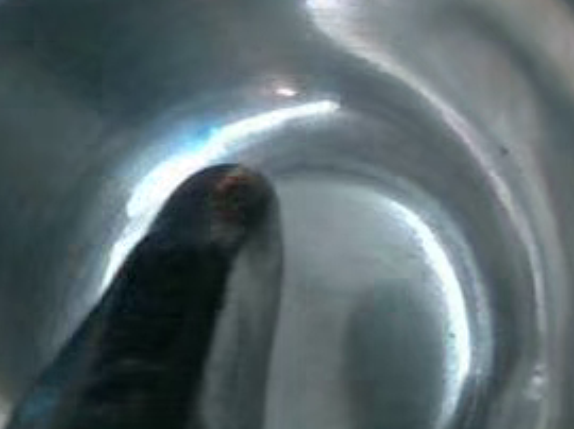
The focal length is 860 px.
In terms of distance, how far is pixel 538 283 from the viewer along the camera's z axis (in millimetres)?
106

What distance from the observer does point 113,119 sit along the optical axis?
0.131 m

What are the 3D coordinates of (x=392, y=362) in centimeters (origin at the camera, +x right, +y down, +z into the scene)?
(1.5, 2.1, 12.2)

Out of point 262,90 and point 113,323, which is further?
point 262,90

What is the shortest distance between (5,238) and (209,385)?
73mm

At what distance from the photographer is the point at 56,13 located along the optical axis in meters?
0.118

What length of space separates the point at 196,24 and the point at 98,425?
72mm

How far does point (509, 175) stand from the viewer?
4.23 inches

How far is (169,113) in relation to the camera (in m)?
0.133

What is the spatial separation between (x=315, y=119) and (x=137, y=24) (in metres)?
0.029

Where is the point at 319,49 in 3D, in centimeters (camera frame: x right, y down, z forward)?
(0.5, -2.3, 11.9)

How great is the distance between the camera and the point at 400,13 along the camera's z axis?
0.350 ft

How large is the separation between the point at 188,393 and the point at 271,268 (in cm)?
4.4

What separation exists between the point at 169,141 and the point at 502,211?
5.3 cm

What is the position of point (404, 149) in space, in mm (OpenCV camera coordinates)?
(17, -9, 122)

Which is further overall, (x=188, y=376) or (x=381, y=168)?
(x=381, y=168)

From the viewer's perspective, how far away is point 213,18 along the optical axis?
0.120 m

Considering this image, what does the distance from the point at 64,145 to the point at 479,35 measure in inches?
2.56

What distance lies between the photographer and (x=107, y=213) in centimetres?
13.6

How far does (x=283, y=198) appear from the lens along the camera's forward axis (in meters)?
0.133

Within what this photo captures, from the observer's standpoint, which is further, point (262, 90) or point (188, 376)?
point (262, 90)
